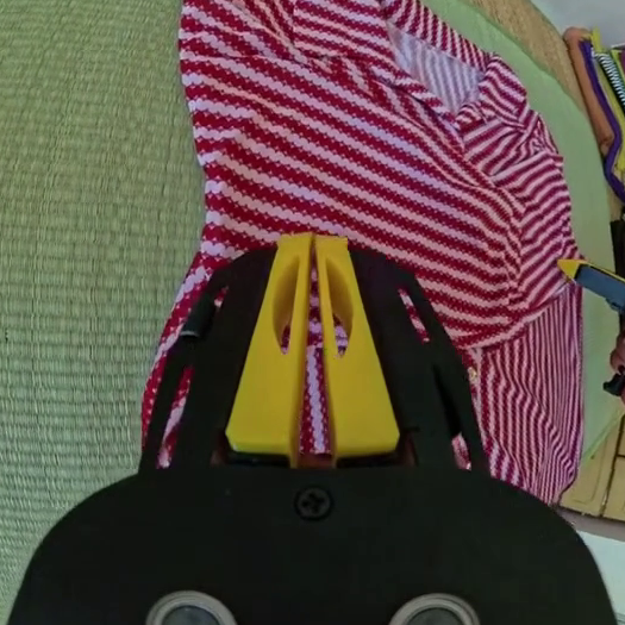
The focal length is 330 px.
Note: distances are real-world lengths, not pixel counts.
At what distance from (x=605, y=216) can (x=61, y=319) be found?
974mm

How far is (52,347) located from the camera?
6.44 inches

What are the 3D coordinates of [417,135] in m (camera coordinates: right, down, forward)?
(0.092, -0.151, 0.255)

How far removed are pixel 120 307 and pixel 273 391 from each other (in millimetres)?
149

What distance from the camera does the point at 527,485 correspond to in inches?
13.71

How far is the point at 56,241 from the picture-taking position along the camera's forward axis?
0.161 metres

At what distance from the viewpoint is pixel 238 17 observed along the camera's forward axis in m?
0.183

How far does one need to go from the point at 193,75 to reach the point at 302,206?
12.1cm

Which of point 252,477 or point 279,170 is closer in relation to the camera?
point 252,477

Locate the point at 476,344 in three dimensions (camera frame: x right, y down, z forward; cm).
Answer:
(15.4, 3.5, 29.7)

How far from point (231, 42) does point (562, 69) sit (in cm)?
87.3

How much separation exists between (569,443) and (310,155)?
0.578m

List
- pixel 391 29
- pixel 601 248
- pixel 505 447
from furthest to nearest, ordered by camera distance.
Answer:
pixel 601 248 → pixel 505 447 → pixel 391 29

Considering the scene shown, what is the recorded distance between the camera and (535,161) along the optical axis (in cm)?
38.2

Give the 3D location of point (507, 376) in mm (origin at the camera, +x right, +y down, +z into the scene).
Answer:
(216, 79, 339)

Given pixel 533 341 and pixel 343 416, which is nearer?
pixel 343 416

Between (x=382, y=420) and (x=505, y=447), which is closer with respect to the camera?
(x=382, y=420)

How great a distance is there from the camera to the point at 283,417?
0.072 metres

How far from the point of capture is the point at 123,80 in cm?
16.7

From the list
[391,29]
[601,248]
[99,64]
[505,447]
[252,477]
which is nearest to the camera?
[252,477]

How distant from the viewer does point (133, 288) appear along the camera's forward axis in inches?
7.27

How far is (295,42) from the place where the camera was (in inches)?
8.67

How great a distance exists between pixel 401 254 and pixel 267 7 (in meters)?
0.241
